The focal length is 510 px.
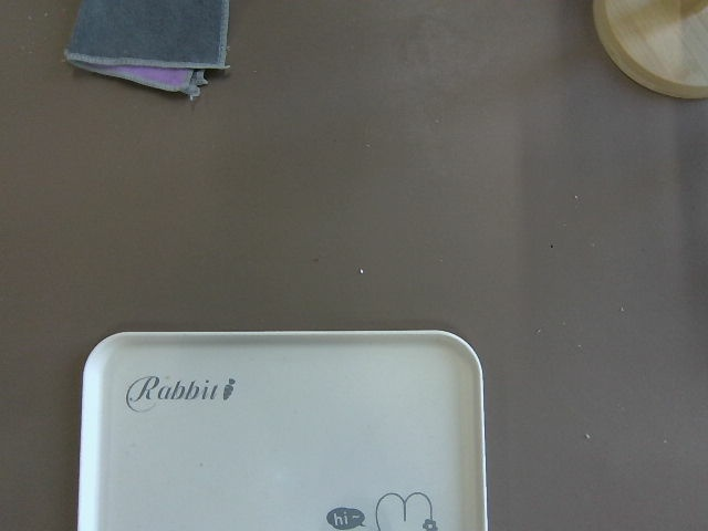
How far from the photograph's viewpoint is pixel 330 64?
425 mm

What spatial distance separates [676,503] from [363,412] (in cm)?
24.0

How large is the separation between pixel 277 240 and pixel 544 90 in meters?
0.248

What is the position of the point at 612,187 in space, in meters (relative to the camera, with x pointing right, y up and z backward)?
(0.202, 0.060, -0.402)

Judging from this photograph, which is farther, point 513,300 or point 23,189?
point 23,189

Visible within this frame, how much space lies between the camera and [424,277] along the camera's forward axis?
404 millimetres

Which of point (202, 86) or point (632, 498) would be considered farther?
point (202, 86)

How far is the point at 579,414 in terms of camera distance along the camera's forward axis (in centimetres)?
38.6

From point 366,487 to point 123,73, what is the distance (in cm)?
38.8

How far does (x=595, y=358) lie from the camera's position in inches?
15.34

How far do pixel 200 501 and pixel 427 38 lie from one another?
412mm

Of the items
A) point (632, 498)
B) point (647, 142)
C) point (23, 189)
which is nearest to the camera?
point (632, 498)

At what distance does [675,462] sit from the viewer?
37.9 cm

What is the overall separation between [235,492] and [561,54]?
0.433 metres

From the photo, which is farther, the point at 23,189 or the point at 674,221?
the point at 23,189

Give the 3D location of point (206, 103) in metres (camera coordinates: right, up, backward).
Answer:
(-0.125, 0.134, -0.428)

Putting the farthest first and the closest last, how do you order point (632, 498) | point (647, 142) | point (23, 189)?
point (23, 189) → point (647, 142) → point (632, 498)

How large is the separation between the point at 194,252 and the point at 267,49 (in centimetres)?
18.1

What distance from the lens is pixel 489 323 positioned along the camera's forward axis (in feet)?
1.302

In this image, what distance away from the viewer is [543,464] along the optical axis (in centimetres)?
38.4

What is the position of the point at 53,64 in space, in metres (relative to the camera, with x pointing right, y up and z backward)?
(-0.260, 0.172, -0.440)

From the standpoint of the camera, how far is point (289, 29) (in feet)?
1.412

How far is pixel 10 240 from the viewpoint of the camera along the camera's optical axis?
426 millimetres
